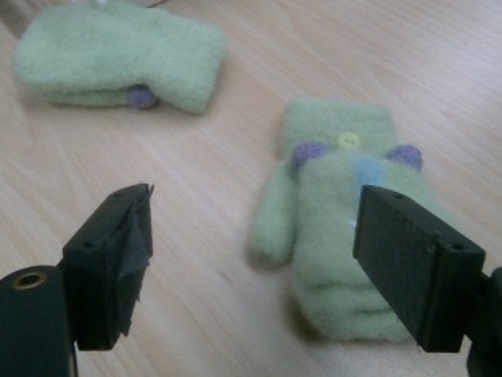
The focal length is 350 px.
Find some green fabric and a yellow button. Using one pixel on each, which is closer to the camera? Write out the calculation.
Green fabric: at (92, 50), depth: about 18.8 cm
Yellow button: at (348, 139), depth: about 16.5 cm
Compare the depths: 16.5 < 18.8
Closer: yellow button
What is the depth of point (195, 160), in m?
0.180
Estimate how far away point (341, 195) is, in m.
0.139
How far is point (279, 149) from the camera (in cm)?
17.9
